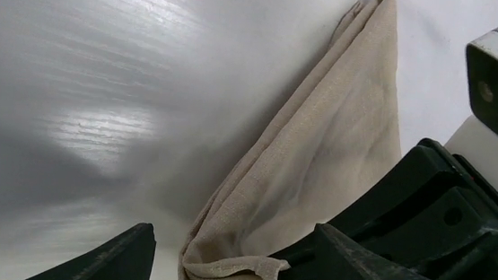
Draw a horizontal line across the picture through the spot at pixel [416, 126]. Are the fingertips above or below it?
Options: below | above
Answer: below
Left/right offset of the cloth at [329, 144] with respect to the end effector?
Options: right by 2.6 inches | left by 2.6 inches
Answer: right by 2.6 inches
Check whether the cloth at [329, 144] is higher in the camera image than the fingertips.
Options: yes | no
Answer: yes
